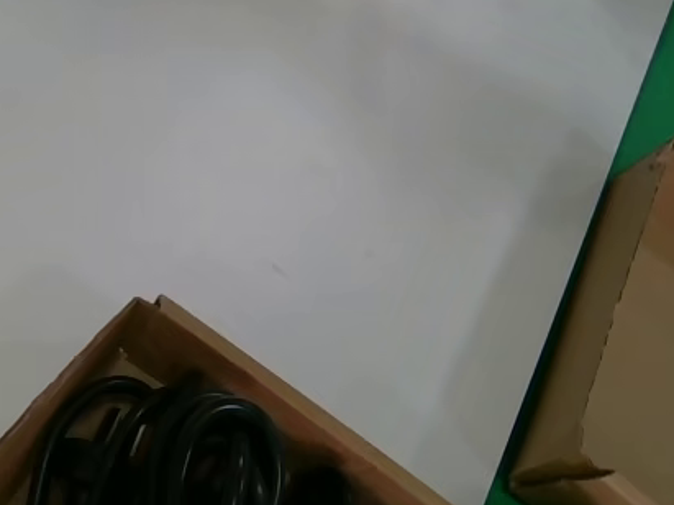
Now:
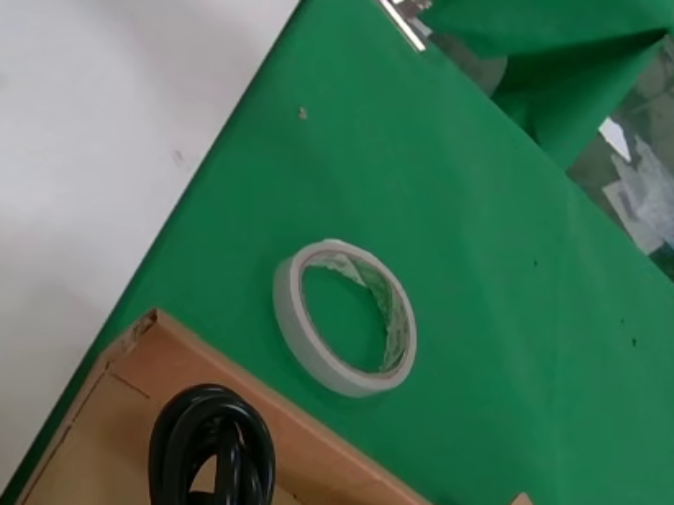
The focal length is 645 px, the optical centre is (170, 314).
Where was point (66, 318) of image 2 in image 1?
[589, 156]
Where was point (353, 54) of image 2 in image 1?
out of view
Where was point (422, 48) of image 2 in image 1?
out of view
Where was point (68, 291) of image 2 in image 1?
[586, 139]
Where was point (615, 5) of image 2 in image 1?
out of view
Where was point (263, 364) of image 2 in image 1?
out of view
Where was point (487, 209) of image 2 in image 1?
out of view
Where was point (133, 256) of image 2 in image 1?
[619, 122]
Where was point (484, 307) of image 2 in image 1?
out of view
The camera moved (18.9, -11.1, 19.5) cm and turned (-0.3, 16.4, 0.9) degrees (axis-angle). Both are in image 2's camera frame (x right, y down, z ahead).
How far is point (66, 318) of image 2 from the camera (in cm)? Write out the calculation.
In image 1: (589, 156)
Lens distortion: small
Corrected for the turn = (589, 156) rotated by (0.3, -16.4, -0.9) degrees = (361, 168)
Parallax in x = 361 - 66 = 295 px
Pixels from centre = 361 - 170 = 191 px
Depth = (focal length * move right - pixels from centre * move ahead) / parallax = (645 * 18.9 - 191 * 19.5) / 295 = (12190.5 - 3724.5) / 295 = 8466 / 295 = 28.7 cm
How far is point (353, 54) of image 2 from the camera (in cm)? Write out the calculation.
In image 1: out of view, so can't triangulate
Depth by eye: about 48.1 cm
